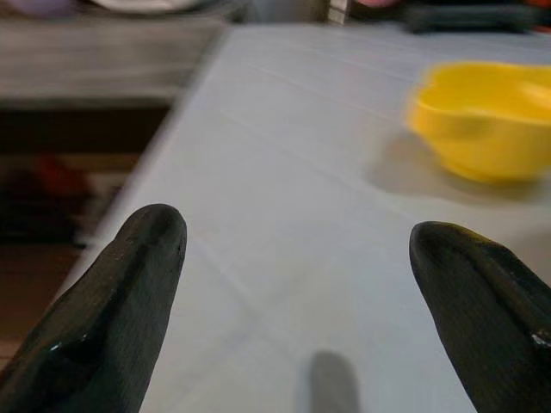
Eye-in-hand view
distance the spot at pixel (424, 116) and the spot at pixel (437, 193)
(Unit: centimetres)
Approximately 4.8 cm.

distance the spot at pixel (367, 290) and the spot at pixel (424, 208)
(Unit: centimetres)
Approximately 7.5 cm.

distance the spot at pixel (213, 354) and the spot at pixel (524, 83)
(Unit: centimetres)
Approximately 26.6 cm.

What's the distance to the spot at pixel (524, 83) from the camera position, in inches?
Approximately 9.6 in.

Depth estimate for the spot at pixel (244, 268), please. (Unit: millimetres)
Approximately 171 mm.

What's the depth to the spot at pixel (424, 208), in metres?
Approximately 0.205 m.

